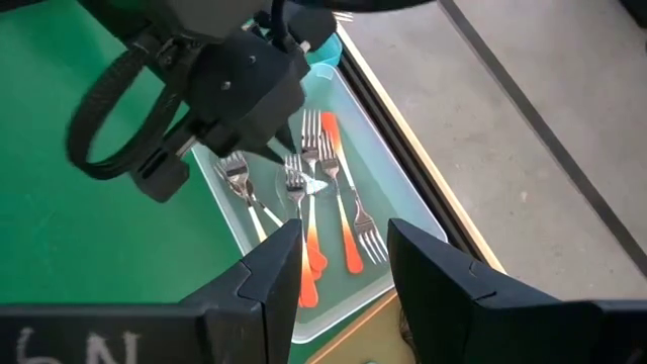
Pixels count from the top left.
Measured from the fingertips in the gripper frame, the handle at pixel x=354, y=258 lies 2.6 centimeters right, 16.1 centimeters down and 22.9 centimeters forward.
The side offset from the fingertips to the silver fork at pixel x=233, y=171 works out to 11.9 centimeters left.
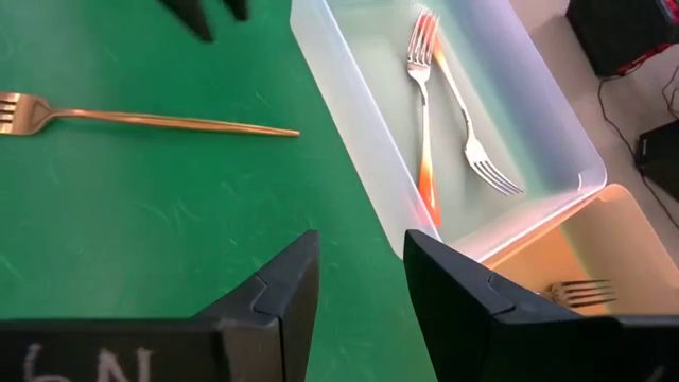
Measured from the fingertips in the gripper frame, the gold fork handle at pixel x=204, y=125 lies 10.5 centimeters left, 1.3 centimeters up and 14.8 centimeters forward.
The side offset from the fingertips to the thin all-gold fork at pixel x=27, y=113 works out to 19.9 centimeters left.
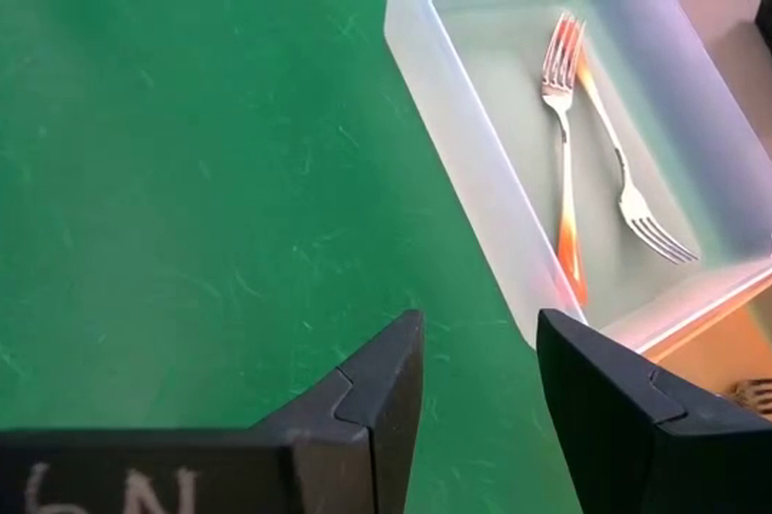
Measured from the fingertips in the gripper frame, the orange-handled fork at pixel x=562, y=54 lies 7.4 centimeters right, 7.5 centimeters up and 27.8 centimeters forward.
